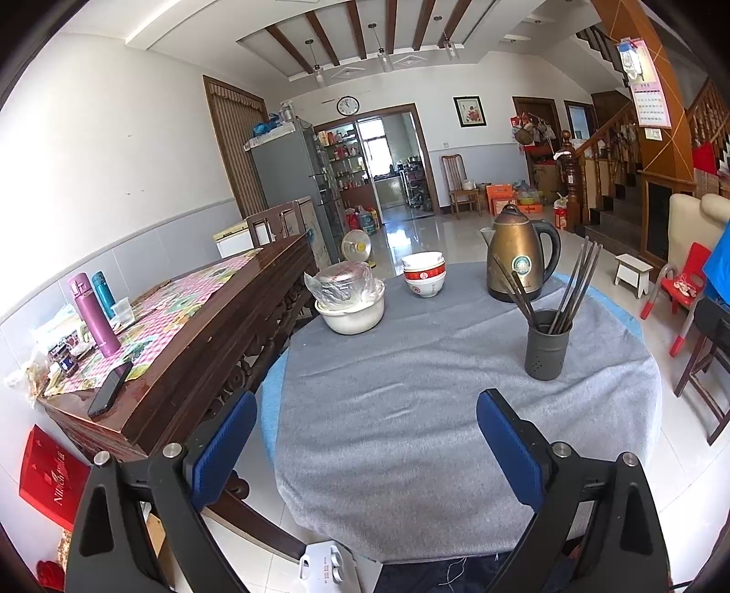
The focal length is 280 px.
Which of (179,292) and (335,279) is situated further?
(179,292)

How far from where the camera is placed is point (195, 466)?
0.210 ft

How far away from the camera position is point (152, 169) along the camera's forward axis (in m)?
1.26

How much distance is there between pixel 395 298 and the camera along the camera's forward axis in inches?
31.98

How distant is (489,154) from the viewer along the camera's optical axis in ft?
12.95

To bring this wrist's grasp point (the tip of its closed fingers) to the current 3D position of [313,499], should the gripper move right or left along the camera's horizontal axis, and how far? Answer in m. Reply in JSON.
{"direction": "left", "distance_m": 0.070}

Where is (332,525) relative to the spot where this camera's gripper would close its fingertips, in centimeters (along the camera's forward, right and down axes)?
(15.0, -4.0, 23.5)

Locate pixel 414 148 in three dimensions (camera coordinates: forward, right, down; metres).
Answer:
(4.281, 0.885, -2.910)

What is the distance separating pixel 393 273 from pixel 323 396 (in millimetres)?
2296

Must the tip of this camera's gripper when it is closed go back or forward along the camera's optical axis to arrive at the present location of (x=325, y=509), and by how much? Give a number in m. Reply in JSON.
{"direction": "forward", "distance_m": 0.176}

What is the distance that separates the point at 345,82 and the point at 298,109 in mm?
928

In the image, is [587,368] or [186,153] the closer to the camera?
[587,368]

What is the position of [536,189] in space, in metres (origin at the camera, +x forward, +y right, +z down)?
(3.736, 2.904, -2.088)

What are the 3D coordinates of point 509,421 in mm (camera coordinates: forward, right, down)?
(85, 52, 38)

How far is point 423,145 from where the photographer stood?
4023 mm

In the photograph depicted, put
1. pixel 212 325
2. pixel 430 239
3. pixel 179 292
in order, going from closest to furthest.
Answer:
pixel 212 325 → pixel 179 292 → pixel 430 239

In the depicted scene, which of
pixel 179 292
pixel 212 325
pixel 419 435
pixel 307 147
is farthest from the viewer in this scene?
pixel 307 147

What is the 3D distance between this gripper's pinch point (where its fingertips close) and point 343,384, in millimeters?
429

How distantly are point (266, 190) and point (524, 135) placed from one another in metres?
4.38

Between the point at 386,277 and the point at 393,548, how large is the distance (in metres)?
2.54

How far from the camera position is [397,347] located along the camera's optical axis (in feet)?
1.99

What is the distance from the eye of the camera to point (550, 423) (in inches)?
13.01

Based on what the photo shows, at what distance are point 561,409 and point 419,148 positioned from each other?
484.3 centimetres

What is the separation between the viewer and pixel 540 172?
147.57 inches

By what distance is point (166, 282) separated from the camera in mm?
1160

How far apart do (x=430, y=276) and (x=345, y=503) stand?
0.57 m

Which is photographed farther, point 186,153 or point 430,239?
point 430,239
